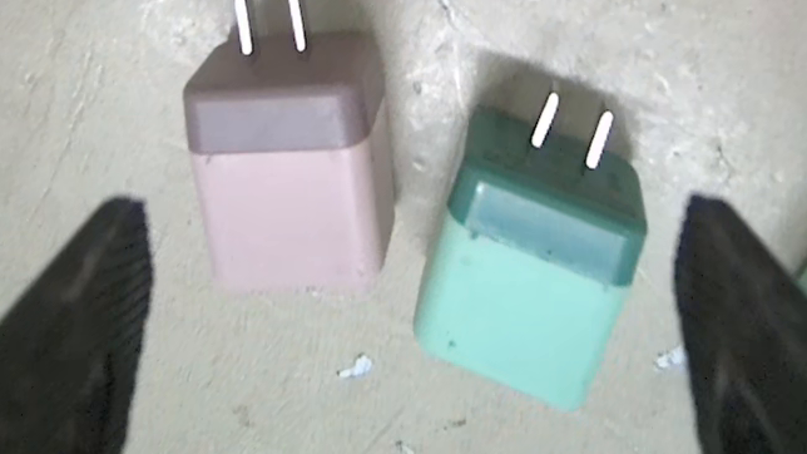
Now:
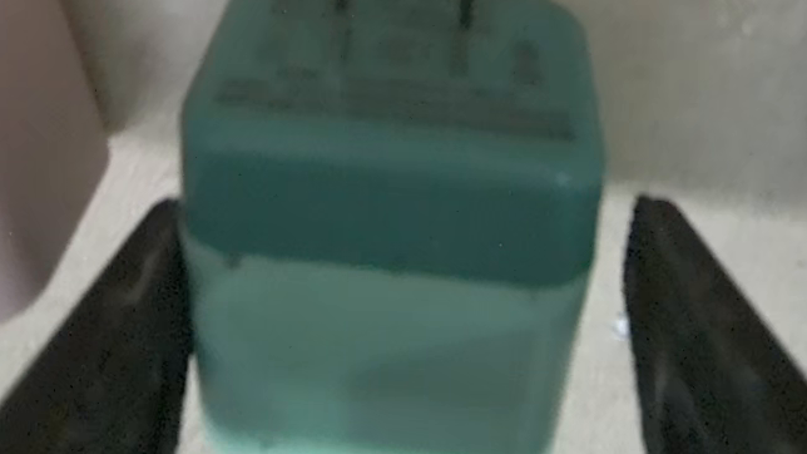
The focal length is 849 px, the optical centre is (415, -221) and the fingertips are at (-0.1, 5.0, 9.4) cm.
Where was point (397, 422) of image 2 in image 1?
[522, 346]
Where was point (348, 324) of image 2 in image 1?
[515, 283]
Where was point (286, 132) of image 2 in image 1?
[509, 180]
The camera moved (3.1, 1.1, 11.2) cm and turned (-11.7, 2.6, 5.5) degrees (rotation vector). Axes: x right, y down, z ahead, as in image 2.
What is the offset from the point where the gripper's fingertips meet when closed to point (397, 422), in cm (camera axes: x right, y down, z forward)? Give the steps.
In image 1: (522, 346)
Lens distortion: small, but non-square pixels can throw off triangulation
Estimated depth ≈ 8.7 cm
Right of the camera ≈ -0.2 cm
Down from the camera ≈ 6.2 cm
From the fingertips = (right, down, depth) - fingertips = (-0.2, 6.2, 8.7) - (-0.1, 5.0, 9.4) = (-0.1, 1.2, -0.7) cm
Between the fingers? yes
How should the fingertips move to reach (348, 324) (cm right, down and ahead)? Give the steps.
In image 1: (515, 283)
Lens distortion: small, but non-square pixels can throw off triangulation
Estimated depth ≈ 8.3 cm
Right of the camera ≈ -0.6 cm
Down from the camera ≈ 5.0 cm
From the fingertips = (right, down, depth) - fingertips = (-0.6, 5.0, 8.3) - (-0.1, 5.0, 9.4) = (-0.5, 0.0, -1.1) cm
Between the fingers? yes
